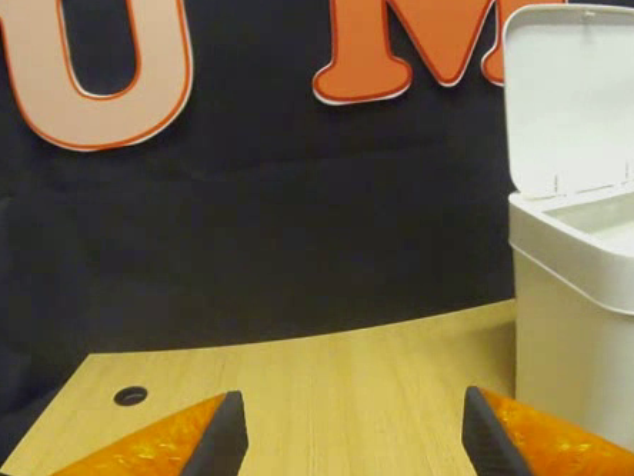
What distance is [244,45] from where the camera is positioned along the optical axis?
477 millimetres

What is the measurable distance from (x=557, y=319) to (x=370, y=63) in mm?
369

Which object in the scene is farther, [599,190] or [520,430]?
[599,190]

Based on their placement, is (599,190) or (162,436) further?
(599,190)

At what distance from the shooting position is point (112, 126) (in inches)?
19.88

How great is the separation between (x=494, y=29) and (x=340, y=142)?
25.2 cm

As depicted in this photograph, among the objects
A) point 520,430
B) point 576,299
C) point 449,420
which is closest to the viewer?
point 520,430

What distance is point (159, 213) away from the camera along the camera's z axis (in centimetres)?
55.7

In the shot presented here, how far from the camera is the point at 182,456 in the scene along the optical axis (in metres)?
0.10

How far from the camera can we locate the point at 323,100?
0.51 metres

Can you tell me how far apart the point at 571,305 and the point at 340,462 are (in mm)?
308

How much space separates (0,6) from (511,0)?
2.218 ft

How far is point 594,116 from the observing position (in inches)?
14.37

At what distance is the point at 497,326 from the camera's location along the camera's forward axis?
0.63 metres

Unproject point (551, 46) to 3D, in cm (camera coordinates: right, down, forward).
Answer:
(21.2, -19.5, 34.1)

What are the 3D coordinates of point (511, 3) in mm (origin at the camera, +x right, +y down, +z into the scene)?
(236, -324, 454)

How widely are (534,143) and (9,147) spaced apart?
2.100ft

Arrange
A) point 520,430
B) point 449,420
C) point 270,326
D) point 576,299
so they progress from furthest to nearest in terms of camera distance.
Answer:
1. point 270,326
2. point 449,420
3. point 576,299
4. point 520,430

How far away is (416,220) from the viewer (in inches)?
22.41

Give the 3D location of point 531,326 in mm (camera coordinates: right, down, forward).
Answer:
(198, 97, 386)

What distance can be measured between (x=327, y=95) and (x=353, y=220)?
17.9 centimetres

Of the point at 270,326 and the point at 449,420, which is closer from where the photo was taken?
the point at 449,420

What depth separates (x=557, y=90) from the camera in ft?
1.17
